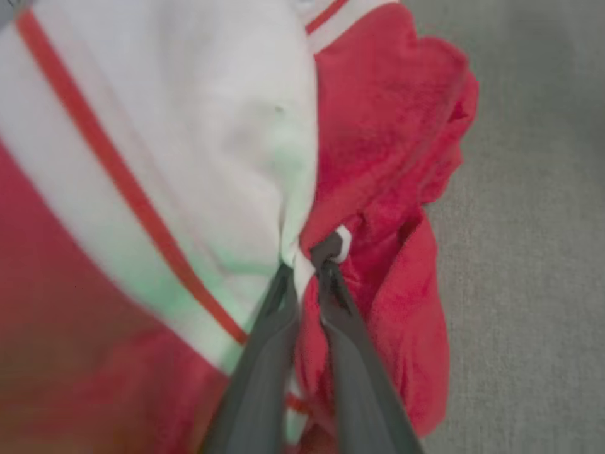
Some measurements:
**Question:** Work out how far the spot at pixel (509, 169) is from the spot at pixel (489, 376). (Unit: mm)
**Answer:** It comes to 102 mm.

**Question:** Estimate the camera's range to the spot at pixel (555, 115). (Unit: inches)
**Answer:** About 6.8 in.

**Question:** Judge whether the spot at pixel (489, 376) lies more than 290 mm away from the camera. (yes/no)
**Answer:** no

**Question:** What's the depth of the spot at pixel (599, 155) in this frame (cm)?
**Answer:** Somewhere near 16.4 cm.

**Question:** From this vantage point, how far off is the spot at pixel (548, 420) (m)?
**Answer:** Approximately 0.114 m.

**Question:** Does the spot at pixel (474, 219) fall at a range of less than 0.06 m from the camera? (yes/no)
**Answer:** no

